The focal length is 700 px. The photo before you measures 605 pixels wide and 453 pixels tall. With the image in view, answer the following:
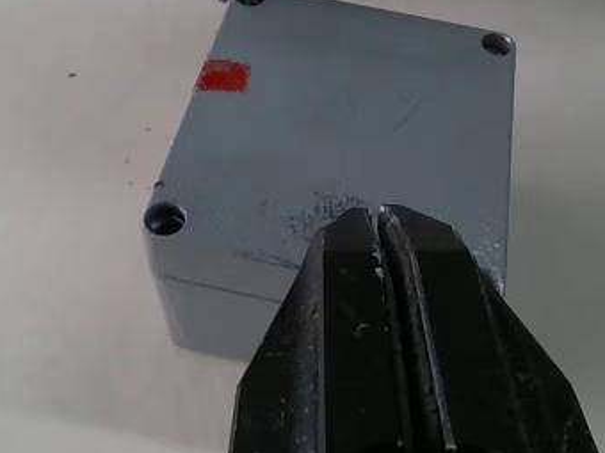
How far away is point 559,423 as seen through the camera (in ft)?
0.204

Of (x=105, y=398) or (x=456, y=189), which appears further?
(x=105, y=398)

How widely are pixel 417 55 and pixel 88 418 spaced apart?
11.9cm

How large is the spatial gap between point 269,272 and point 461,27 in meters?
0.081

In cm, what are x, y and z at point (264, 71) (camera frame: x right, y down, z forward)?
(-0.9, -3.6, 16.2)

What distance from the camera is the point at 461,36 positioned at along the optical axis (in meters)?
0.170

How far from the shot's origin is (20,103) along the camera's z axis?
0.222 meters

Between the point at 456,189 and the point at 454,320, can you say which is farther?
the point at 456,189

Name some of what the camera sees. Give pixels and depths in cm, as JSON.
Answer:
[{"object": "lid", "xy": [344, 116], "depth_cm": 15.7}]

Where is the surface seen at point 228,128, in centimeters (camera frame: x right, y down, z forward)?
(-1.6, -2.2, 15.3)

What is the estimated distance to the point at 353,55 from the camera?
0.166 m

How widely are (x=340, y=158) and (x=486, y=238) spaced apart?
3.5cm

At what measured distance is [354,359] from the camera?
64 millimetres

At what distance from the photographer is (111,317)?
0.188m

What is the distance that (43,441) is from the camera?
17.1 centimetres

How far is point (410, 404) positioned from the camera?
0.208 ft

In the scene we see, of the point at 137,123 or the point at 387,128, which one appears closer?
the point at 387,128
